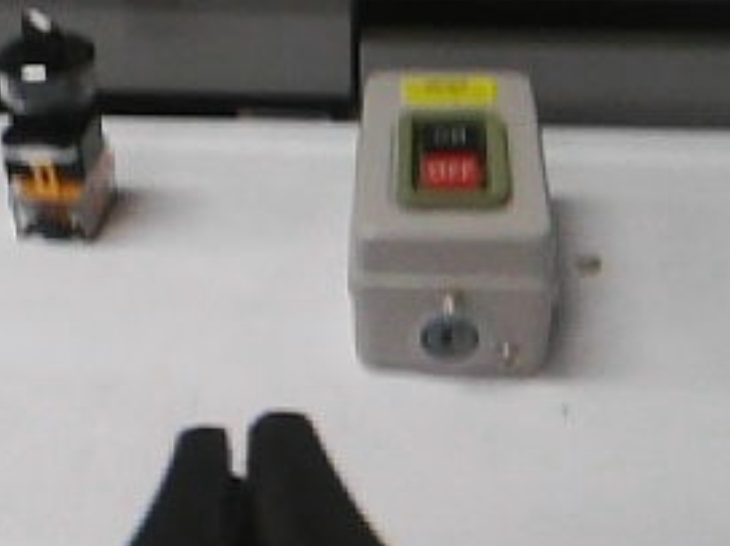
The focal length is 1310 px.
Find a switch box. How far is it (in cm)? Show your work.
Location: (450, 239)
Endpoints: (351, 224), (552, 224)
Size in the image = 552 - 351 = 201 px
Actual size: about 5.6 cm
Distance from the camera = focal length * actual size / size in the image = 1310 * 5.6 / 201 = 36.5 cm
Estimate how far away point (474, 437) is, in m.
0.368
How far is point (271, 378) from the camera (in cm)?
39.7
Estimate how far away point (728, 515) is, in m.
0.338
